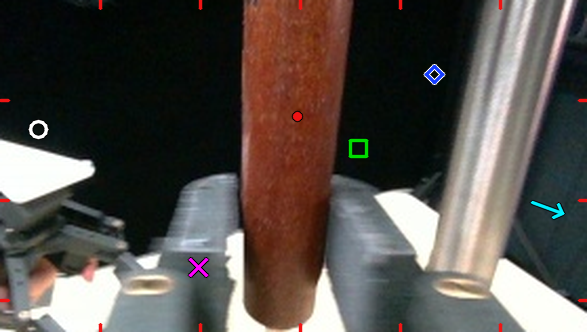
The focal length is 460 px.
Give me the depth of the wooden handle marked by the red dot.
~3.1 inches

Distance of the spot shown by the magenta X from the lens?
~2.8 inches

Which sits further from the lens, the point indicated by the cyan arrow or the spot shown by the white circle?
the point indicated by the cyan arrow

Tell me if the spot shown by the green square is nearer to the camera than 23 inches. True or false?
false

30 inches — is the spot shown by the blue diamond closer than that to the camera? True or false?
false

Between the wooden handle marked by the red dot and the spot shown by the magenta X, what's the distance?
~1.2 inches

